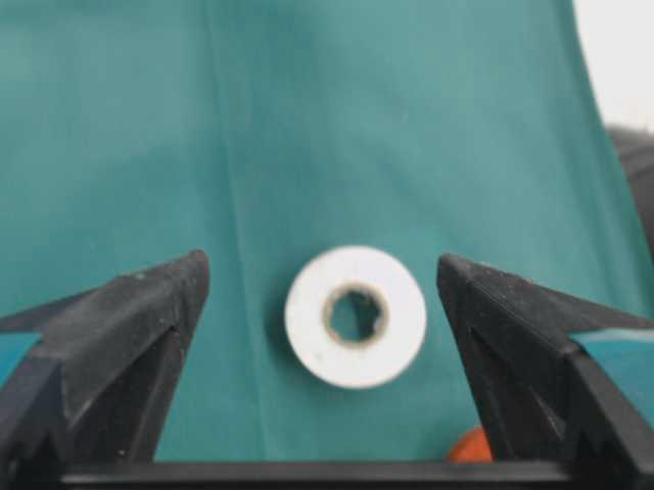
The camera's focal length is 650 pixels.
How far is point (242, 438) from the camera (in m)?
0.36
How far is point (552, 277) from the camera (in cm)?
38.5
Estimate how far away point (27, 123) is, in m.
0.39
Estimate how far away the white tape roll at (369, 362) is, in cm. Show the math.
Actual size ~ 7.7 cm
Edges: (305, 266), (405, 367)
Apparent size = sqrt((405 - 305)**2 + (367 - 266)**2) = 142 px
Depth = focal length * actual size / apparent size = 650 * 7.7 / 142 = 35.2 cm
